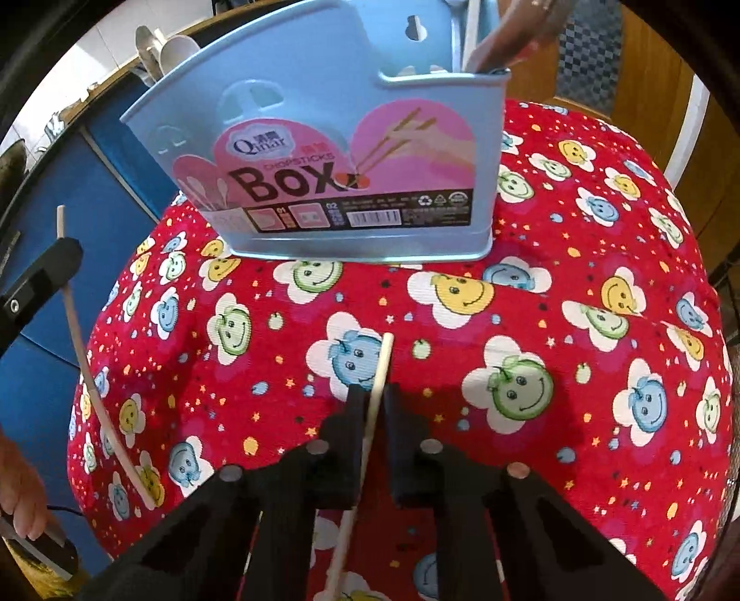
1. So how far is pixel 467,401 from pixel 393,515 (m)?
About 0.057 metres, straight-line.
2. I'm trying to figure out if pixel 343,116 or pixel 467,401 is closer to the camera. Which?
Pixel 343,116 is the nearer one.
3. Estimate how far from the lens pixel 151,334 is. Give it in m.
Maybe 0.169 metres.
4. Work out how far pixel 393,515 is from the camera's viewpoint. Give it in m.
0.096 metres or so.
